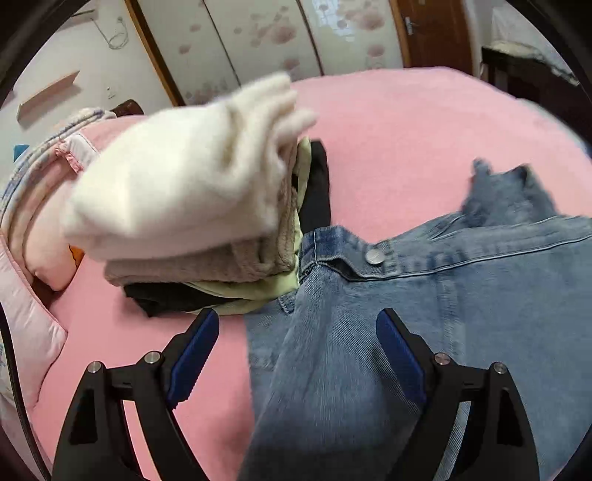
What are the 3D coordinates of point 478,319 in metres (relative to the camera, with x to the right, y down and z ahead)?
(0.139, 0.052, 0.125)

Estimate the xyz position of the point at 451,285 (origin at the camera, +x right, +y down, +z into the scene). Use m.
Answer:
(0.125, 0.028, 0.150)

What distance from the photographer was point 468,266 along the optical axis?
15.1 centimetres

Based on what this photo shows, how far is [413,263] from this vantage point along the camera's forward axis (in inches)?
6.81

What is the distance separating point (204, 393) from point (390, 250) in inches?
8.26

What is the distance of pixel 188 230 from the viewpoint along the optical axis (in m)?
0.133

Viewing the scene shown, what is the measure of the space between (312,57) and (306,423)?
6.829 feet

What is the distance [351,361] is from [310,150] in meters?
0.290

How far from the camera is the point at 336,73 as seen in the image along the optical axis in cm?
143.5

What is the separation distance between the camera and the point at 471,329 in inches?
4.84

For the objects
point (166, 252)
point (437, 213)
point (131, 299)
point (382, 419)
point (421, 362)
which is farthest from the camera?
point (131, 299)

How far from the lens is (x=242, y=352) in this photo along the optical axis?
0.585 feet

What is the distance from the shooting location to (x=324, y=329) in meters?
0.154

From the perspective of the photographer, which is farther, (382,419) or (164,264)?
(164,264)

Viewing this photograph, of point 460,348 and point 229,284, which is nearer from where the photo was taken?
point 460,348

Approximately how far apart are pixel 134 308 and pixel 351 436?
1.023 ft

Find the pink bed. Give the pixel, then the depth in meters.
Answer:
[407,148], 0.318 meters

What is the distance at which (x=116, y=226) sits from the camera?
13.8cm
